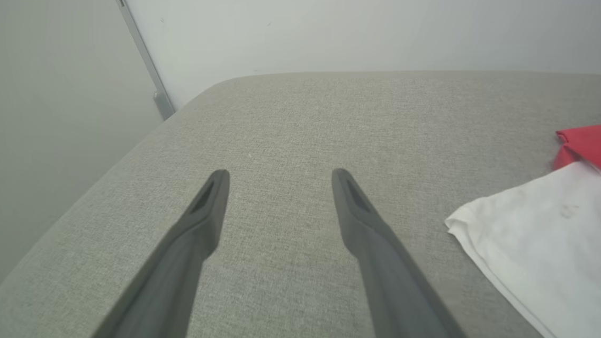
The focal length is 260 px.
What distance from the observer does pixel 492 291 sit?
0.507 feet

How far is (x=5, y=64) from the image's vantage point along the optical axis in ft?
1.38

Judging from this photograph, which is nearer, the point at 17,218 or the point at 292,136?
the point at 292,136

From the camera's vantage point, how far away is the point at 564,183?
0.643 feet

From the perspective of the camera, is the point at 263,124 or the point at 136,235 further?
the point at 263,124

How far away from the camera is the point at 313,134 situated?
0.29m

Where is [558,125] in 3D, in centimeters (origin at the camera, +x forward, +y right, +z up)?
(24.8, 24.9, 4.2)

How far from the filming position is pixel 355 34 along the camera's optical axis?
56.0 cm

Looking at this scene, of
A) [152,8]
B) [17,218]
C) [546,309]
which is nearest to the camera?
[546,309]

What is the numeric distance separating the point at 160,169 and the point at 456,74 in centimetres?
41.3

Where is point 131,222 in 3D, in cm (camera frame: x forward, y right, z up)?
(23.5, -15.8, -5.0)

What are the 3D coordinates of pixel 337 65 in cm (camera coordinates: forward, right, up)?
(61.7, 8.7, 24.8)

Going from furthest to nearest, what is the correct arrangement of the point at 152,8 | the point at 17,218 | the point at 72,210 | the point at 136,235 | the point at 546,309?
the point at 152,8
the point at 17,218
the point at 72,210
the point at 136,235
the point at 546,309

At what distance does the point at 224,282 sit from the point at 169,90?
810mm

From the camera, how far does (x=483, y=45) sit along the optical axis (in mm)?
510

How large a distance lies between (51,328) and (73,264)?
0.168ft

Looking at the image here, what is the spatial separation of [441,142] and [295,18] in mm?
473

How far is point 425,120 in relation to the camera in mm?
278

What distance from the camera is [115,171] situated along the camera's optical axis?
31.1 cm

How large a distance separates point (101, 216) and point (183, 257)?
24.9 cm

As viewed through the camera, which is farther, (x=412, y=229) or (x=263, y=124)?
(x=263, y=124)

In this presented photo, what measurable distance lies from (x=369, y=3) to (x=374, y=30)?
0.177 ft

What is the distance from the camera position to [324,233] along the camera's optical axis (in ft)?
0.64
